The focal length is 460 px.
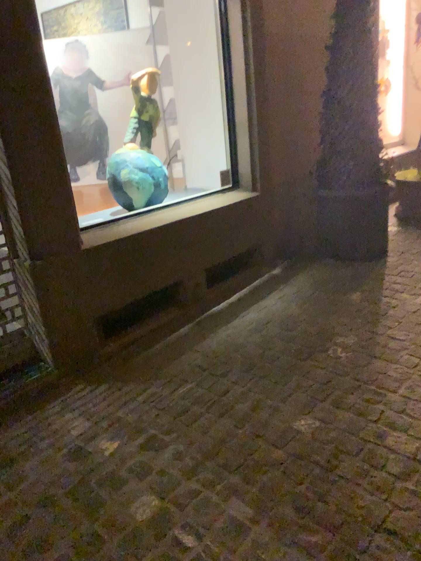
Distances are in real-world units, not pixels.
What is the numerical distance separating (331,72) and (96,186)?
2.17 meters

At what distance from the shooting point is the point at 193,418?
1.98m

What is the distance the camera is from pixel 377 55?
3127 mm

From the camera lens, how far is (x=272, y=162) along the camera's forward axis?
3.58m

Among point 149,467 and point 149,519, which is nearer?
point 149,519

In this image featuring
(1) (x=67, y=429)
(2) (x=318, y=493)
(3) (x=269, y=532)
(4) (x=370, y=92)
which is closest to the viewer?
(3) (x=269, y=532)

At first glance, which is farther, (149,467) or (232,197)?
(232,197)

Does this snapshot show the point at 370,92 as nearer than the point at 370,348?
No

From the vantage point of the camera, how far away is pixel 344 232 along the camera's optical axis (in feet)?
11.0

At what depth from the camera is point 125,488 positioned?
1664 mm

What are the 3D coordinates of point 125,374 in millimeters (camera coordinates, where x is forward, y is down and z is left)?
(2357, 515, 434)

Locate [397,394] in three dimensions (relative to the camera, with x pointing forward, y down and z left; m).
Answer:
(2.00, 0.52, -0.81)

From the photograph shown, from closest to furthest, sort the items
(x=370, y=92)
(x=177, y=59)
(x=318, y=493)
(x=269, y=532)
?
(x=269, y=532) → (x=318, y=493) → (x=370, y=92) → (x=177, y=59)

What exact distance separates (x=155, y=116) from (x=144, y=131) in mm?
126

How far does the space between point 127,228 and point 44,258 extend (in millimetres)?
545

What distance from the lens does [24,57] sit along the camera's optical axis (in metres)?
1.93

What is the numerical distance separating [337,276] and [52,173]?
2002mm

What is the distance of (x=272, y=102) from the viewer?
11.6 feet

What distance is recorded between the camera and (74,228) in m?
2.30

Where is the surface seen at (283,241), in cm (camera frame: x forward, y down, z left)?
(371, -27, -59)

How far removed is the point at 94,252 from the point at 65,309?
12.6 inches

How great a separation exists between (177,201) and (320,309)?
118 centimetres

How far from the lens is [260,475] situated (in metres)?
1.66
